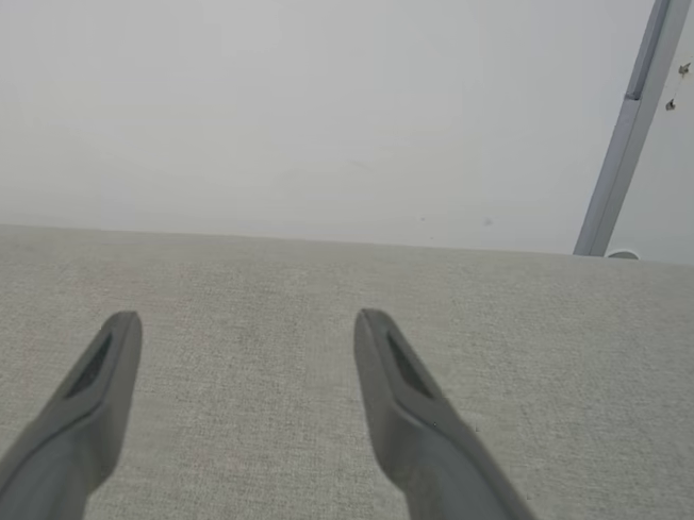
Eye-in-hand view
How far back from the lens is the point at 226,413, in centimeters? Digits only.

27.6

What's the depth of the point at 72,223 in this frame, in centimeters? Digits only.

62.7

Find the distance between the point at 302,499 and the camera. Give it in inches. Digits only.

9.6

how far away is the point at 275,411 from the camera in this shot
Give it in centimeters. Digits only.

28.2

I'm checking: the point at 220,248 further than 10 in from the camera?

yep

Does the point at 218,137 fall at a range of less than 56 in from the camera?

yep

